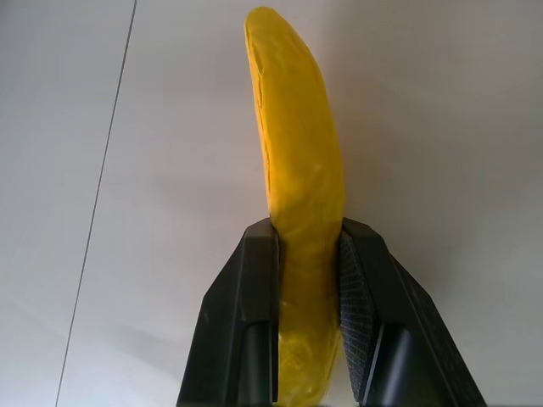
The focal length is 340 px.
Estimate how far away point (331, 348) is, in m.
0.088
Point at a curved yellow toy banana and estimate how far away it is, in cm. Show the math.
Location: (299, 169)
Edges: (268, 208), (343, 201)
Size in pixels = √((343 - 268)² + (208 - 201)²) = 75 px
Real size ≈ 1.8 cm
Distance = focal length × real size / size in pixels = 340 × 1.8 / 75 = 8.2 cm
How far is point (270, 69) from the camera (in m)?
0.080
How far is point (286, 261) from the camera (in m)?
0.081
